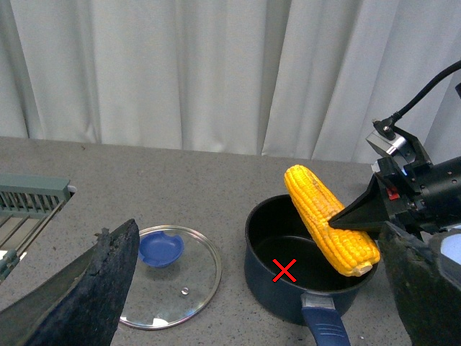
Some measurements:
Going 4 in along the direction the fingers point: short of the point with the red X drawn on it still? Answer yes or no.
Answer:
Yes.
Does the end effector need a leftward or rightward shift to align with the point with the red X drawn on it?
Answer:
Right.
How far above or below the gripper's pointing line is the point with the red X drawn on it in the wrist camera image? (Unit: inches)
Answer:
10.2 in down.
